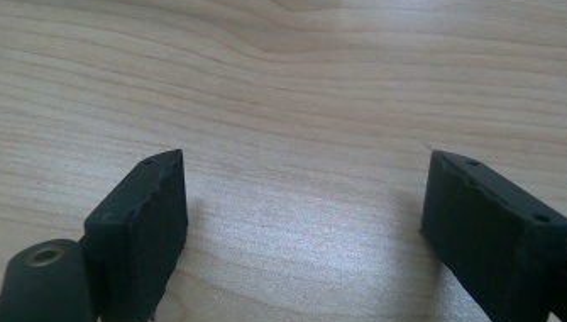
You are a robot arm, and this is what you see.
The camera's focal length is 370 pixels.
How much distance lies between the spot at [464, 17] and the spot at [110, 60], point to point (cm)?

The distance is about 14.2 centimeters.

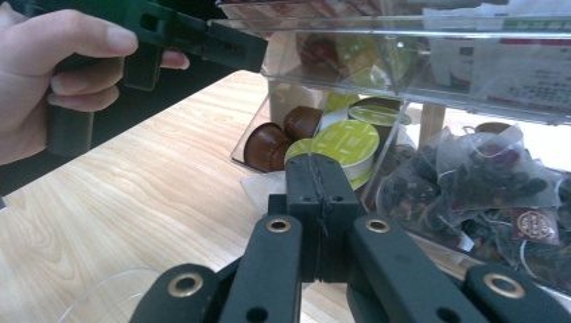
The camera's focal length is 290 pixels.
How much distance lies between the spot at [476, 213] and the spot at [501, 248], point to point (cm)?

The distance is about 2.5 centimeters.

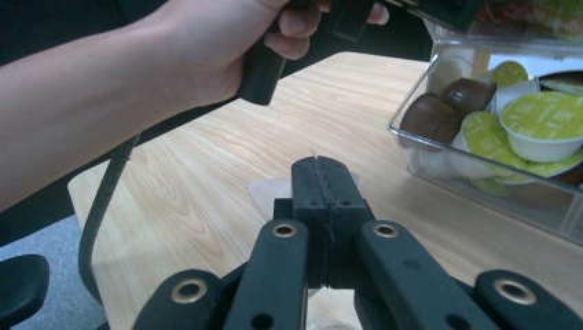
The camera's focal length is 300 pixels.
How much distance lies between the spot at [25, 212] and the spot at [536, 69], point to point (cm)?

The distance is about 139.0 centimeters.

